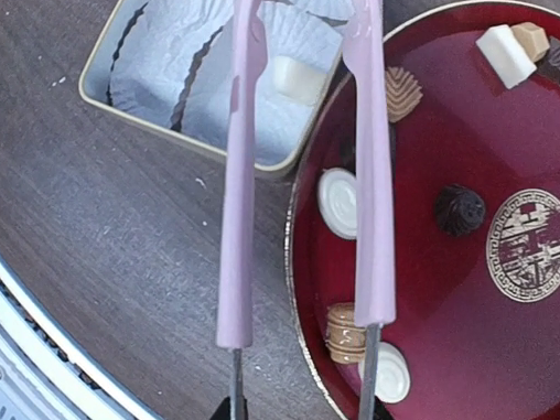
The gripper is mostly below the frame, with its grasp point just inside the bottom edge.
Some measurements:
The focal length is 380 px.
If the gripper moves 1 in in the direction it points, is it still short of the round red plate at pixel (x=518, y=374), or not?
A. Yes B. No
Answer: A
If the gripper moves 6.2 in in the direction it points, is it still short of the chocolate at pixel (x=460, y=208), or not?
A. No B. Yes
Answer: A
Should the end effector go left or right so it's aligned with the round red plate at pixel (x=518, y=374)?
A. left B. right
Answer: B
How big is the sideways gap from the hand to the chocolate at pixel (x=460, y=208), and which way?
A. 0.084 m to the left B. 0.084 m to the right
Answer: B
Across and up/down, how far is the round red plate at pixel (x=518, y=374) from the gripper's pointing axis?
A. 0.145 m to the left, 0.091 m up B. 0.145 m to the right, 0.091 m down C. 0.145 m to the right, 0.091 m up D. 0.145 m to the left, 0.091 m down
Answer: B
